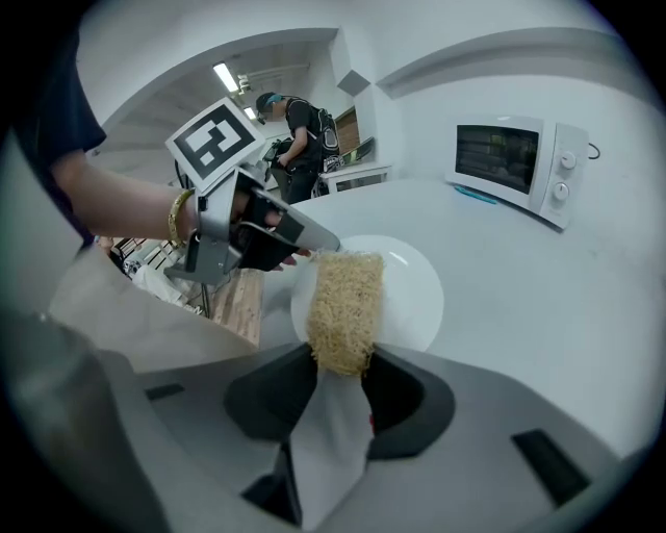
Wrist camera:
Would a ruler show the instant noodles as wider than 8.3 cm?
No

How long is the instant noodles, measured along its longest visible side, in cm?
Around 7.9 cm

